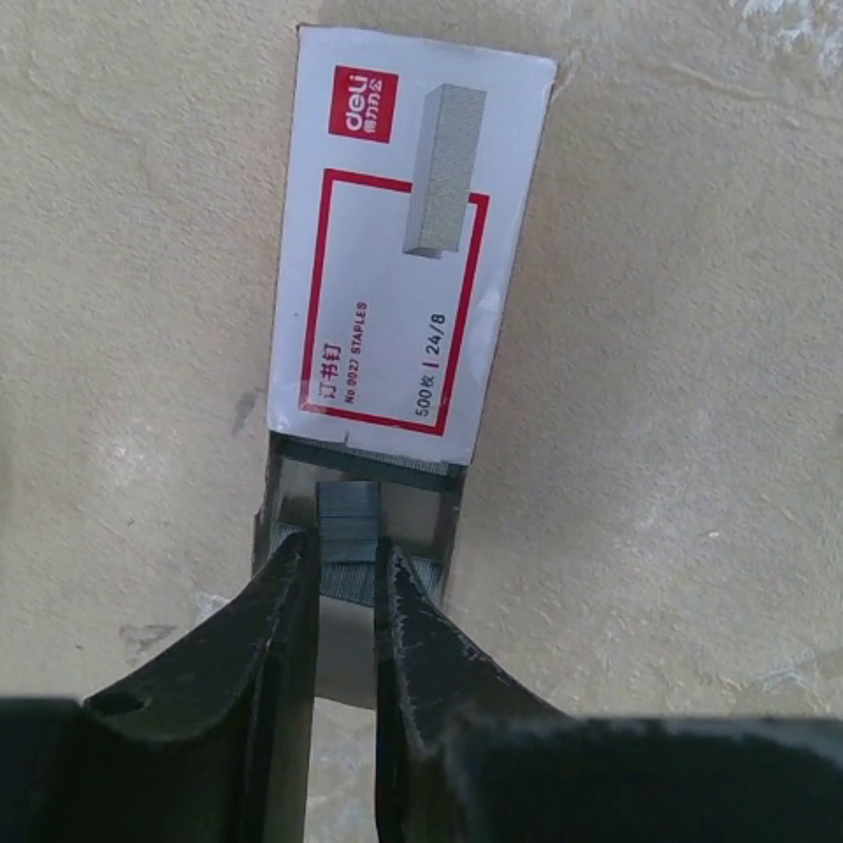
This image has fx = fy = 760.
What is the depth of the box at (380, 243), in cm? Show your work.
Actual span ≈ 3.8 cm
Edge pixels: (283, 229), (512, 263)
Apparent span = √((512 - 283)² + (263 - 229)²) = 232 px
Distance from the camera = focal length × actual span / apparent span = 760 × 3.8 / 232 = 12.4 cm
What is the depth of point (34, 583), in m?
0.176
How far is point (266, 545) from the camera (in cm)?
15.8
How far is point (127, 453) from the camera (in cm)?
15.9
